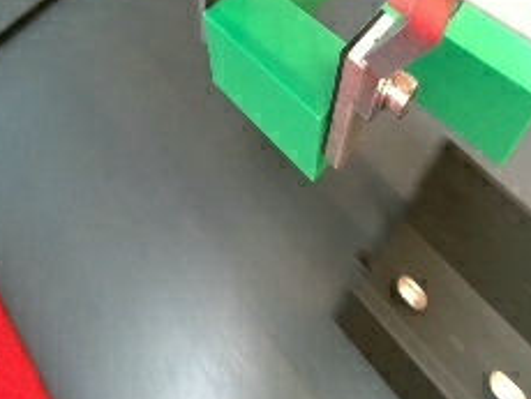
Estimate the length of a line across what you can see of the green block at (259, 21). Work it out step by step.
Real size ≈ 5.5 cm
Opposite edges: (206, 13), (336, 35)
Size in the image = √((336 − 206)² + (35 − 13)²) = 132 px
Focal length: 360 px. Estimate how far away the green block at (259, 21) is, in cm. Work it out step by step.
Depth = focal length × real size ÷ size in the image = 360 × 5.5 ÷ 132 = 15.0 cm
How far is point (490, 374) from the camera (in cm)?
17.0
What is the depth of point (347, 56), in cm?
11.2
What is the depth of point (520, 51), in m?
0.139
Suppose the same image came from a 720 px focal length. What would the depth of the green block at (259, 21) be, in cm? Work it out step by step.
Depth = focal length × real size ÷ size in the image = 720 × 5.5 ÷ 132 = 30.0 cm
